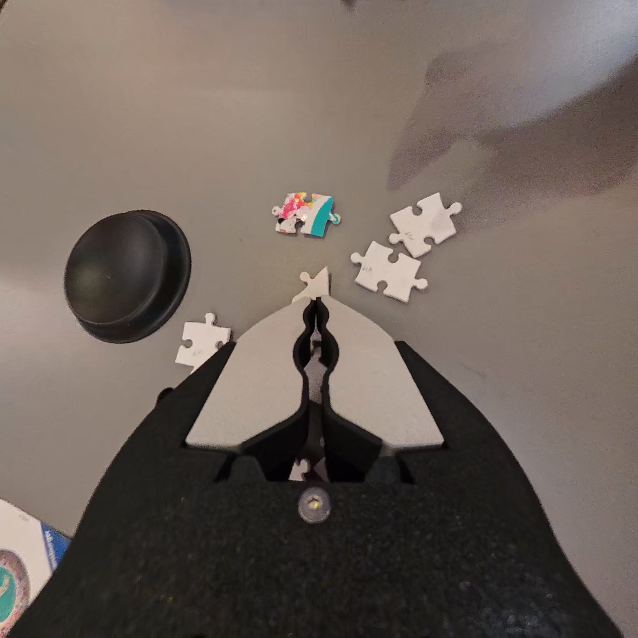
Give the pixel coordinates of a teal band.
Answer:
(321, 220)

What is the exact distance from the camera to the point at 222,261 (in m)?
0.17

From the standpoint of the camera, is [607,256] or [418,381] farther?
[607,256]

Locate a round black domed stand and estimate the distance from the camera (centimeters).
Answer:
(128,276), 16.2 centimeters

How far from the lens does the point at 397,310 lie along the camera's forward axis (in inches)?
5.57

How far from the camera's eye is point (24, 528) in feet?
0.53

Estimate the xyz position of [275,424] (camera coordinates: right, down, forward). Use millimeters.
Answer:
(-11, 26, 67)

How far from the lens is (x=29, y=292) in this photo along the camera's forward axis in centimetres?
19.3

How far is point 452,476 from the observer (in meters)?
0.06

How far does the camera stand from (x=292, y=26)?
18.9cm

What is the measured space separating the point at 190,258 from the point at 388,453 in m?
0.16

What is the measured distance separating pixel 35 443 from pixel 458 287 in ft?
0.89

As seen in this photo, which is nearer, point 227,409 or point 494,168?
point 227,409

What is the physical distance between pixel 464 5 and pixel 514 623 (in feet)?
0.90

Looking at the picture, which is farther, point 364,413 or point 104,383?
point 104,383

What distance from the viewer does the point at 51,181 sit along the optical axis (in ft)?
0.68

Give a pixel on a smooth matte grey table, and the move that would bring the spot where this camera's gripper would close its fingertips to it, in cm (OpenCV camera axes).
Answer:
(345, 103), offset (1.8, -12.6, 2.6)

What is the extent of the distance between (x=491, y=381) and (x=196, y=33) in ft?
1.03

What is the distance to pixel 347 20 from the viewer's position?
18.0cm

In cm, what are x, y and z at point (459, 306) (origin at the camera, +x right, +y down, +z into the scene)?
(7.1, -0.6, 13.6)
